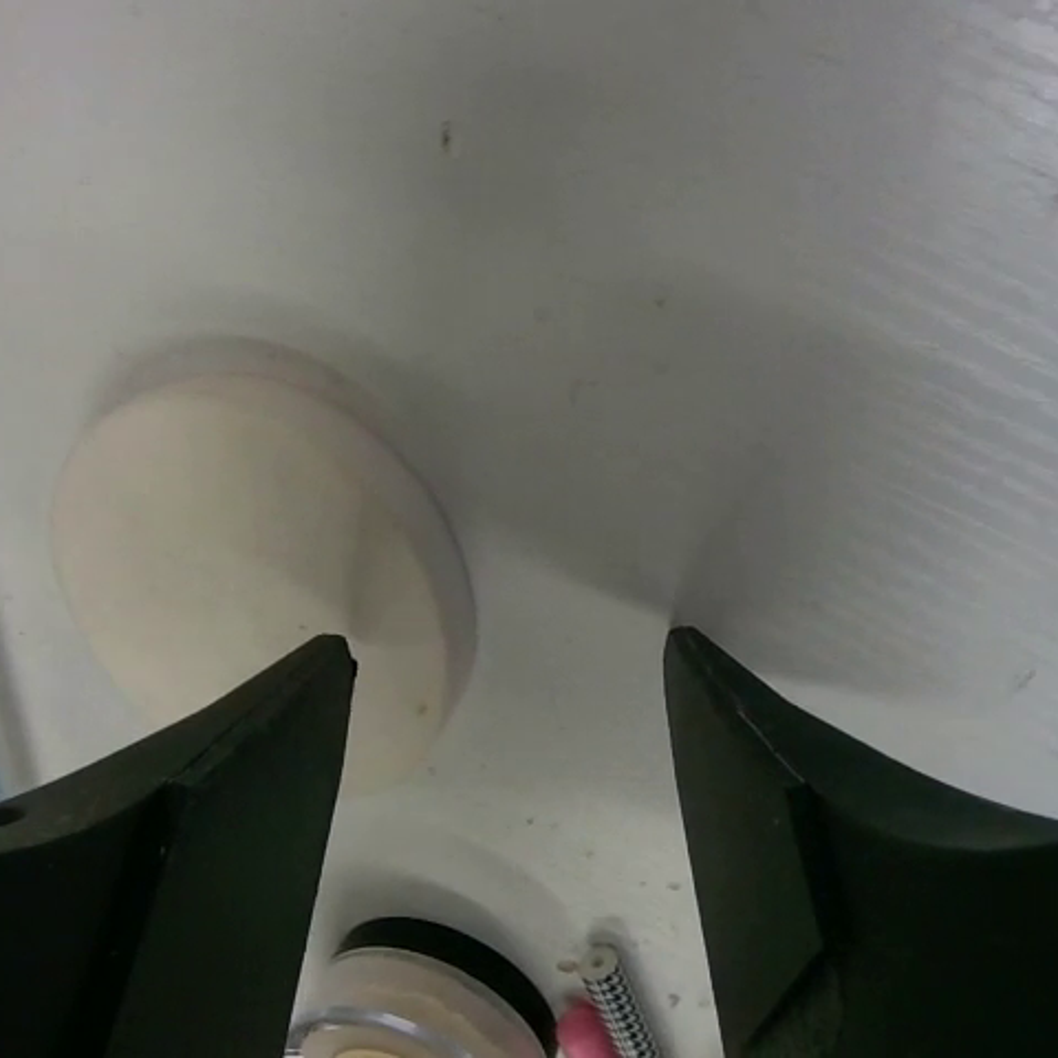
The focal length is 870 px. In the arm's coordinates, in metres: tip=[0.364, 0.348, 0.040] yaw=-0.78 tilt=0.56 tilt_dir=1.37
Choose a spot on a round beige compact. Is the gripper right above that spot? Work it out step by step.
Round beige compact: at (236, 523)
Spot straight below the gripper: (528, 618)
Offset right in the picture ≈ -0.059 m
Offset up in the picture ≈ 0.012 m
Picture right, in the arm's axes = (cos(yaw), sin(yaw)) = (cos(-0.78), sin(-0.78)) = (0.711, -0.703)
Picture up, in the arm's axes = (-sin(yaw), cos(yaw)) = (0.703, 0.711)
Move = offset right × picture right + offset up × picture up = -0.059 × (0.711, -0.703) + 0.012 × (0.703, 0.711) = (-0.034, 0.050) m
Target = tip + move = (0.364, 0.348) + (-0.034, 0.050) = (0.330, 0.398) m
Distance to move = √((-0.034)² + 0.050²) = 0.060 m
Lined up (within 0.02 m)? 0.060 ≥ 0.02, so no
